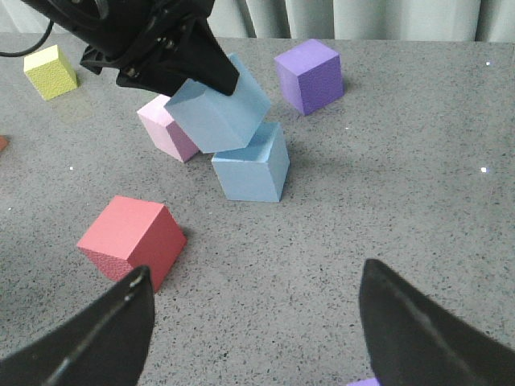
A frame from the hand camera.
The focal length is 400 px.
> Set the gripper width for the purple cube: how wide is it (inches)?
3.4 inches
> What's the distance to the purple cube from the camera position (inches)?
18.5 inches
